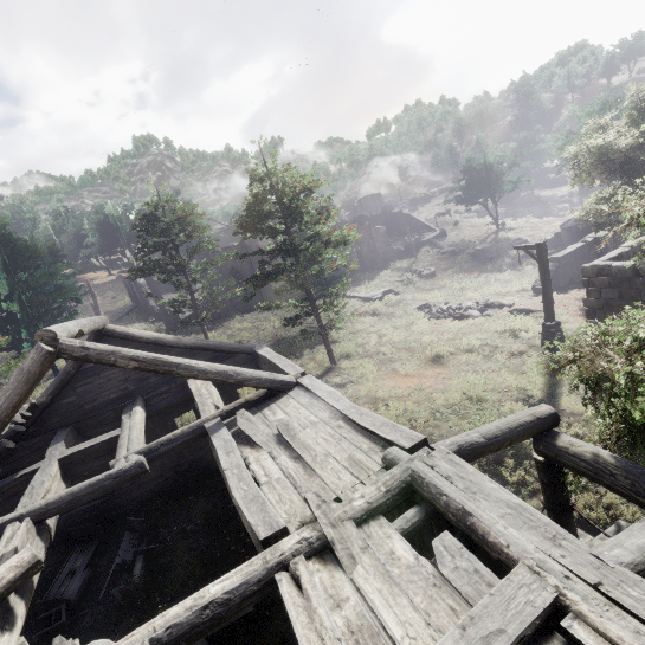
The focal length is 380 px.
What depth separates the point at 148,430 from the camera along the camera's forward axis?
40.8 feet

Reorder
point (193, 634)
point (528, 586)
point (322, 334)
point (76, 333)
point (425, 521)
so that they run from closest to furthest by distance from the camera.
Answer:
point (528, 586), point (193, 634), point (425, 521), point (76, 333), point (322, 334)

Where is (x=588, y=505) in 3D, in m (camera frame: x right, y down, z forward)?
(6.58, 4.56, 9.55)

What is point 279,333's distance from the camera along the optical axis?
1085 inches

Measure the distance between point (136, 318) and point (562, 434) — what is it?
41.7 m

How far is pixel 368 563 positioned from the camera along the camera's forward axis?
4313 mm

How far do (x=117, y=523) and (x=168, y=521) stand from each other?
5.67 ft

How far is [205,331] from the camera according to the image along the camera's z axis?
26098 mm

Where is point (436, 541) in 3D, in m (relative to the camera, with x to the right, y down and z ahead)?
(1.29, 2.50, 4.29)

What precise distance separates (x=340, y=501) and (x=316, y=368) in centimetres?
1495

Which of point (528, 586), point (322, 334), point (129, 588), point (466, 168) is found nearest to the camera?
point (528, 586)

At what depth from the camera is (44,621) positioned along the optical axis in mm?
9338

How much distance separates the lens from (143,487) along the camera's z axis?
12.7 meters

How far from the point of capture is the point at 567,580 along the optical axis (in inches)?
135

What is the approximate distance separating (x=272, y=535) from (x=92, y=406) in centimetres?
948

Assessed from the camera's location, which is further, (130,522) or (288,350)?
(288,350)

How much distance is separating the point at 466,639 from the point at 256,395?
682 cm

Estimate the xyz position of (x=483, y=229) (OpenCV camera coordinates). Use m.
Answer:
(20.38, -11.81, 49.85)

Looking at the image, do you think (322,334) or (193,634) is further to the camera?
(322,334)

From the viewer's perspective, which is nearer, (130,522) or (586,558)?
(586,558)

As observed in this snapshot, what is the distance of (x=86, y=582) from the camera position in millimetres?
10114

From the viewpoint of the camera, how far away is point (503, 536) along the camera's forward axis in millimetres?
3967

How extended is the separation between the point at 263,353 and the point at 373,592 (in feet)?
29.4
